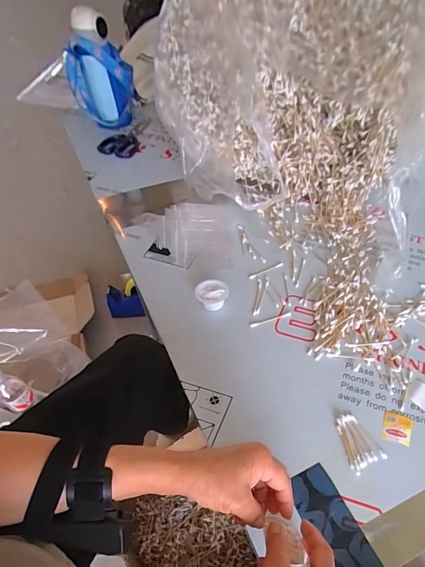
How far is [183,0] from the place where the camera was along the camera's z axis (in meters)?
0.763

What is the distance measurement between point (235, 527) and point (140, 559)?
21.9 cm

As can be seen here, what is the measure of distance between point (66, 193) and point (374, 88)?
52.44 inches

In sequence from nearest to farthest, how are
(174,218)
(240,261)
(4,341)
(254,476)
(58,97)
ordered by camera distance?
(254,476) → (240,261) → (174,218) → (4,341) → (58,97)

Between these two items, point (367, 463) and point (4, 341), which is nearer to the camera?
point (367, 463)

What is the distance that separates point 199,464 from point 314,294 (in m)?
0.407

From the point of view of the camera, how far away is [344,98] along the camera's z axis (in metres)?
0.716

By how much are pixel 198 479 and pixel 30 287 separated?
1.070 meters

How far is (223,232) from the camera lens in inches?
29.18

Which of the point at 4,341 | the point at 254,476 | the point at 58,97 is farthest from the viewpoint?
the point at 58,97

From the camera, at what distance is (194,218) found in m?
0.764

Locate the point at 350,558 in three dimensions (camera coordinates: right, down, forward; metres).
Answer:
(0.159, 0.315, 0.321)

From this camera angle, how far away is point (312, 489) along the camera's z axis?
384mm

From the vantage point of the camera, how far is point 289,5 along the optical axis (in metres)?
0.717

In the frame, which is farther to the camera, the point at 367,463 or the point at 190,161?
the point at 190,161

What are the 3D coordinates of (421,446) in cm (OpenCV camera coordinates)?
(28.6, 22.0, 40.6)

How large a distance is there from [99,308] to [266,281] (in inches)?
29.05

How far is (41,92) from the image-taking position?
1.206 meters

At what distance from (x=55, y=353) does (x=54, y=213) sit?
0.801m

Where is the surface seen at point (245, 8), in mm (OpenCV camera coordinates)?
(67, -429, 728)

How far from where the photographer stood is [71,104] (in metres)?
1.158

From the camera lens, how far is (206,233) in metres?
0.736

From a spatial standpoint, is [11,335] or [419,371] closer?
[419,371]
